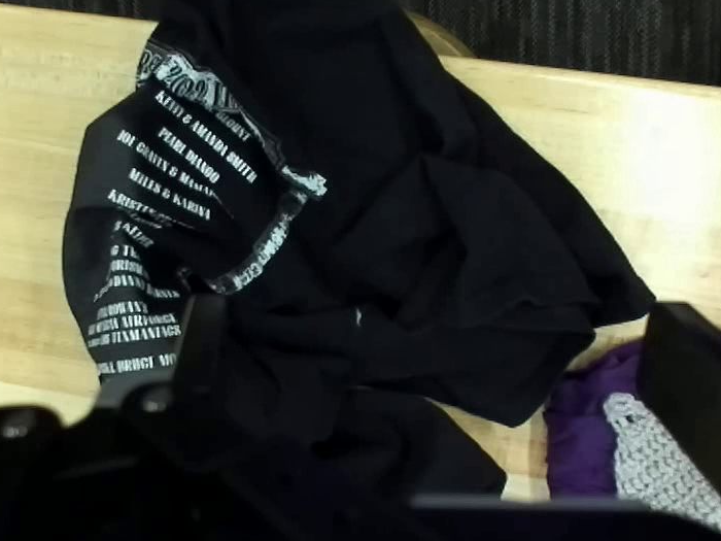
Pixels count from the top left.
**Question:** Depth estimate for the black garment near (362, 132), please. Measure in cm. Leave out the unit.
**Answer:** 43.0

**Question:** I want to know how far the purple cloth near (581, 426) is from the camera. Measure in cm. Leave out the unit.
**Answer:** 46.4

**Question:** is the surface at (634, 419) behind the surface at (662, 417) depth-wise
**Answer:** yes

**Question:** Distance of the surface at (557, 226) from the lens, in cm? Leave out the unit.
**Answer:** 45.7

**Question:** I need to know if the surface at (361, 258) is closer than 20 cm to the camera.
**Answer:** no

